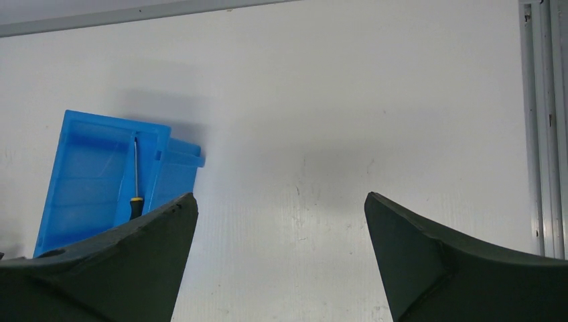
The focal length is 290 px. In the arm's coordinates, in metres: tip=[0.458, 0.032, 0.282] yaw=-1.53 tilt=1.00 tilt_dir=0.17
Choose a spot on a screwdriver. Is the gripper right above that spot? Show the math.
Screwdriver: pixel (136, 201)
Where the gripper would land: (320, 195)
Gap right in the picture ≈ -0.282 m
Gap up in the picture ≈ -0.010 m
Picture right, in the arm's axes = (cos(yaw), sin(yaw)) = (cos(-1.53), sin(-1.53)) = (0.041, -0.999)
Picture up, in the arm's axes = (-sin(yaw), cos(yaw)) = (0.999, 0.041)
Move = gap right · picture right + gap up · picture up = -0.282 · (0.041, -0.999) + (-0.010) · (0.999, 0.041) = (-0.022, 0.281) m
New position = tip + move = (0.458, 0.032) + (-0.022, 0.281) = (0.436, 0.313) m
Length of the move = √((-0.022)² + 0.281²) = 0.282 m
Lined up (within 0.02 m)? 0.282 ≥ 0.02, so no
